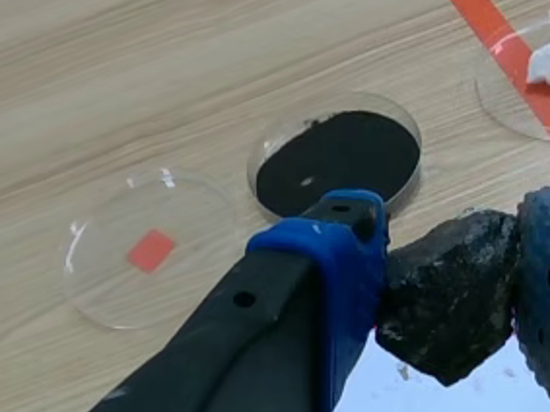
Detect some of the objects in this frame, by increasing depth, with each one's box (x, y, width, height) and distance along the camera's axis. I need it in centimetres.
1. clear petri dish: [64, 167, 177, 161], 37.9 cm
2. black powder: [255, 111, 165, 107], 38.8 cm

